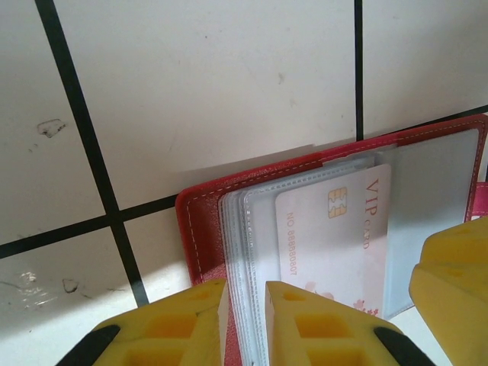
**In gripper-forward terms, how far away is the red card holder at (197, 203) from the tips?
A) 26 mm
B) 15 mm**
B

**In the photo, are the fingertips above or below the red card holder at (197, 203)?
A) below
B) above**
A

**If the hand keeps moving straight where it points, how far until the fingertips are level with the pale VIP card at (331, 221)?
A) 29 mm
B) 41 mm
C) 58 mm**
A

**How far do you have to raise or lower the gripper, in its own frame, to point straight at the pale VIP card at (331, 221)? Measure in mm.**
8 mm up

